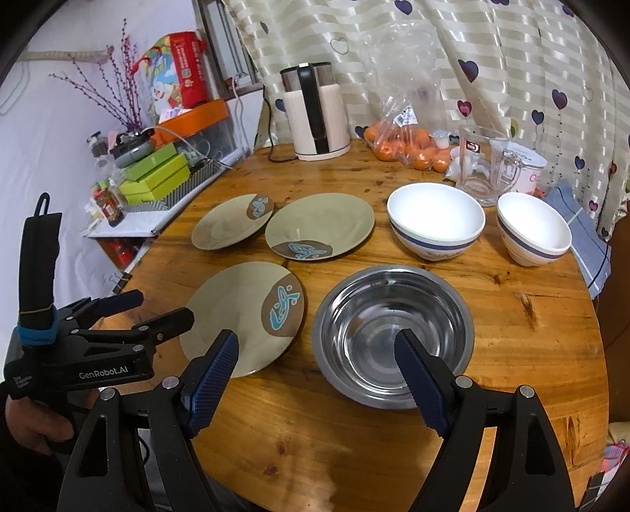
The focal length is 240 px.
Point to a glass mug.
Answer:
[488, 173]

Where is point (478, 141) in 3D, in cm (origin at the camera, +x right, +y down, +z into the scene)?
(22.8, -17.6, 24.6)

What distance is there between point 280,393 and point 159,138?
0.861 metres

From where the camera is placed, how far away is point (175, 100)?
0.545 meters

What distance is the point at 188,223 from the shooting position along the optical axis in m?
0.456

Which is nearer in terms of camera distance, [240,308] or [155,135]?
[240,308]

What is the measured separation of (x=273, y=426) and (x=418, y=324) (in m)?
0.158

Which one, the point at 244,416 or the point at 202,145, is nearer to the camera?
the point at 244,416

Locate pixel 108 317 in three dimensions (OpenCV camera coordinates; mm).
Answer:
(-365, 89, 307)

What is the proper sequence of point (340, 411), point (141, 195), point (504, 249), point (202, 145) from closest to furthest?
point (340, 411) < point (504, 249) < point (141, 195) < point (202, 145)

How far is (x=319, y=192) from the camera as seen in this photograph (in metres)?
0.420

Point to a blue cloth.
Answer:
(583, 236)

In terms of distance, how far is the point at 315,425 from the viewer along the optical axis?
0.168 m

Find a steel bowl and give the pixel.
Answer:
(394, 327)

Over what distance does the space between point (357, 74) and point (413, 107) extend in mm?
205

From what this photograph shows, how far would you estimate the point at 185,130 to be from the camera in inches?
22.96

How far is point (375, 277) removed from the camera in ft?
0.708

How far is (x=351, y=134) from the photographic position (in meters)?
0.614

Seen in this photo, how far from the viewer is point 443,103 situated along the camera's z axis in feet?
1.297

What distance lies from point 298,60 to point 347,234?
1.874 ft
